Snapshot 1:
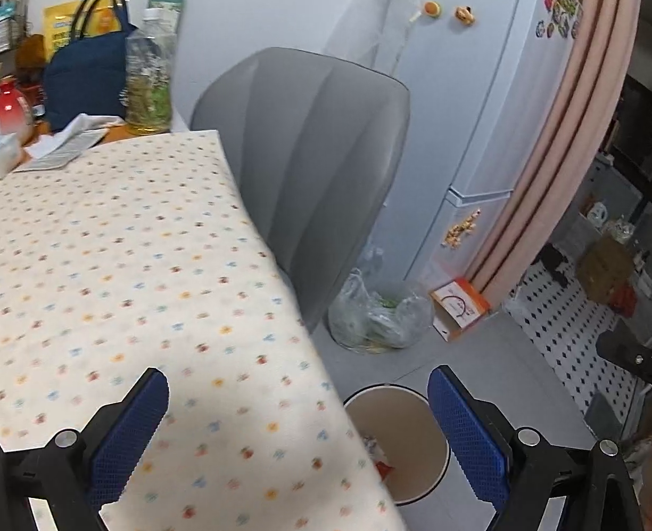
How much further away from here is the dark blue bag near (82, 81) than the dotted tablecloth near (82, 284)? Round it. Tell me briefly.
Just about 16 cm.
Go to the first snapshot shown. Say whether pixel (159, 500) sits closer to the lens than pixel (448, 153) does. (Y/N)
Y
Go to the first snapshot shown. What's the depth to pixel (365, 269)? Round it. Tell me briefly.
Depth: 122 cm.
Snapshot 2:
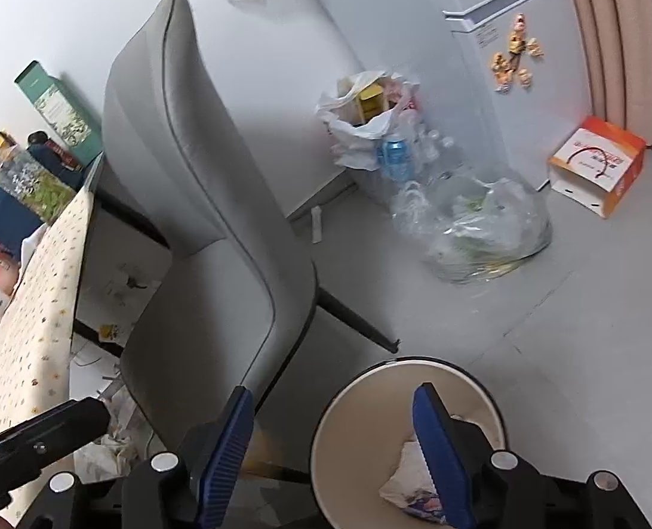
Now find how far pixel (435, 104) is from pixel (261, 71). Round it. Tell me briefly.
Estimated: 52 cm.
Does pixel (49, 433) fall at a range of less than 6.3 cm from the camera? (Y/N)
N
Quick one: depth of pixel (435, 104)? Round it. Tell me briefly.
It's about 90 cm away.
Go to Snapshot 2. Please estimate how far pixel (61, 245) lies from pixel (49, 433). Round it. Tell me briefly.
About 45 cm.
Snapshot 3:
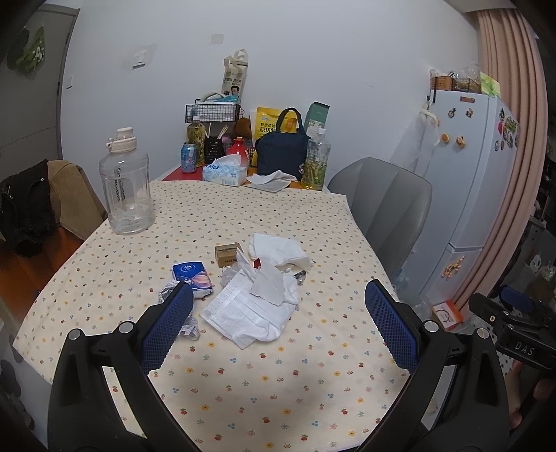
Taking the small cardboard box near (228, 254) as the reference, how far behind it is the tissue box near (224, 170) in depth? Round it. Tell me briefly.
by 33 cm
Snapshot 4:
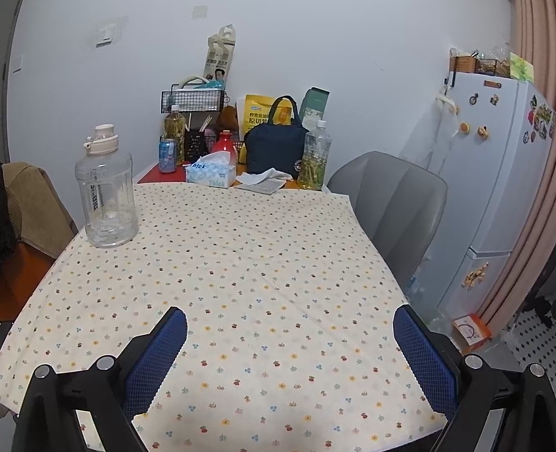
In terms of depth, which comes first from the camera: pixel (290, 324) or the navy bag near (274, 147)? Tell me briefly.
Pixel (290, 324), by the look of it.
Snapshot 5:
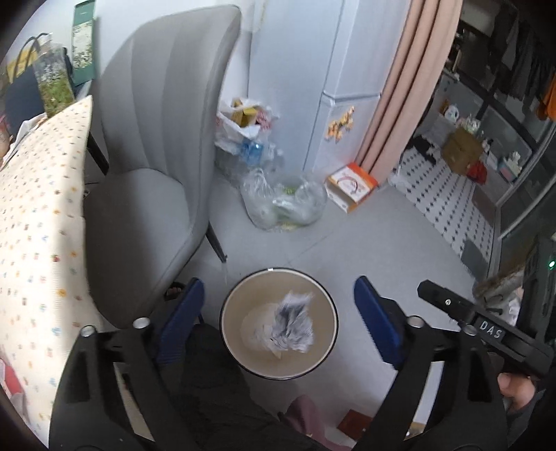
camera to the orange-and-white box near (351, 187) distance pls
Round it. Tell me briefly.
109 cm from the camera.
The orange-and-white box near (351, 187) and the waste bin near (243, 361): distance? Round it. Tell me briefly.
About 98 cm.
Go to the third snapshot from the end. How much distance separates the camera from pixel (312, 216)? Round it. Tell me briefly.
59 cm or so.
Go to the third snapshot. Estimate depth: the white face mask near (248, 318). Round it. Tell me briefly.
It's 24 cm away.
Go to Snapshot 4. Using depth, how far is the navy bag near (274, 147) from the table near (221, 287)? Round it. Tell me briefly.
About 60 cm apart.
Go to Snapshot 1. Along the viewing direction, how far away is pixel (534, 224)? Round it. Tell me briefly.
About 114 cm.
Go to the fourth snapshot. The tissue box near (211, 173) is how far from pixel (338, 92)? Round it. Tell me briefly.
It's about 78 cm.
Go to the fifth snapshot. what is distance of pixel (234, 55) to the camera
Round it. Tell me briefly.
Its depth is about 80 cm.
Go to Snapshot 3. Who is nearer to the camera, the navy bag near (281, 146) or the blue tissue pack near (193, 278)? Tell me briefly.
That's the blue tissue pack.
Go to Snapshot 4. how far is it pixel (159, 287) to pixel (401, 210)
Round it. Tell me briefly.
Roughly 79 cm.
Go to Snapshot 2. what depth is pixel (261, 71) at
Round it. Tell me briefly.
Looks like 100 cm.
